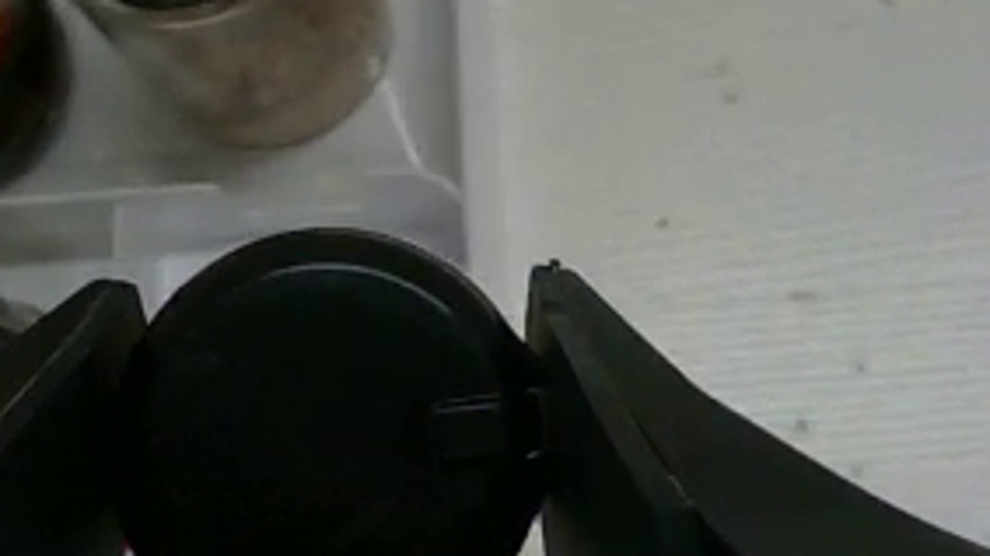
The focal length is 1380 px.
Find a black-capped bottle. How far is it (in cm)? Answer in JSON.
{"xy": [323, 452], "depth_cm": 12.3}
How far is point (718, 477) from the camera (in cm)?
8.9
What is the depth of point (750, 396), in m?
0.31
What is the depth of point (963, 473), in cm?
30.0
